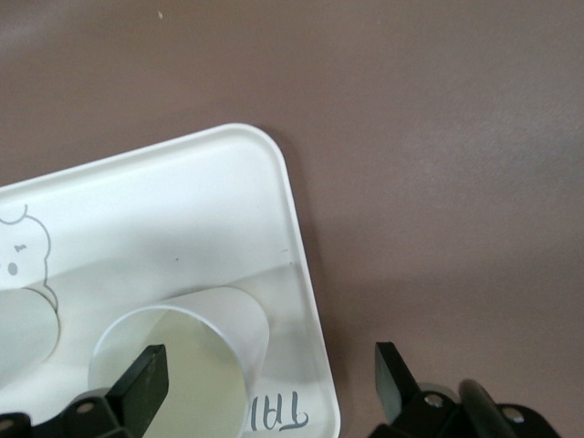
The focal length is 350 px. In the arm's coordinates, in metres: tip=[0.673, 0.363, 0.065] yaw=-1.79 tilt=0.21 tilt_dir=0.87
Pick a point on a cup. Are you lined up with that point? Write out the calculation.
Cup: at (29, 323)
Spot straight below the gripper: (294, 311)
Gap right in the picture: about -0.192 m
Gap up in the picture: about -0.014 m
Picture right, in the arm's axes = (cos(yaw), sin(yaw)) = (cos(-1.79), sin(-1.79)) = (-0.217, -0.976)
Picture up, in the arm's axes = (-sin(yaw), cos(yaw)) = (0.976, -0.217)
Move = gap right * picture right + gap up * picture up = -0.192 * (-0.217, -0.976) + (-0.014) * (0.976, -0.217) = (0.028, 0.190) m
New position = tip + move = (0.673, 0.363) + (0.028, 0.190) = (0.701, 0.553) m
Length of the move = sqrt(0.028^2 + 0.190^2) = 0.192 m
Lined up (within 0.02 m)? 0.192 >= 0.02, so no
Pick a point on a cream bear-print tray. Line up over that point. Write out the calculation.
Cream bear-print tray: at (177, 216)
Spot straight below the gripper: (294, 311)
Gap right in the picture: about -0.080 m
Gap up in the picture: about 0.061 m
Picture right, in the arm's axes = (cos(yaw), sin(yaw)) = (cos(-1.79), sin(-1.79)) = (-0.217, -0.976)
Picture up, in the arm's axes = (-sin(yaw), cos(yaw)) = (0.976, -0.217)
Move = gap right * picture right + gap up * picture up = -0.080 * (-0.217, -0.976) + 0.061 * (0.976, -0.217) = (0.077, 0.065) m
New position = tip + move = (0.673, 0.363) + (0.077, 0.065) = (0.750, 0.428) m
Length of the move = sqrt(0.077^2 + 0.065^2) = 0.101 m
Lined up before moving (within 0.02 m)? 0.101 >= 0.02, so no
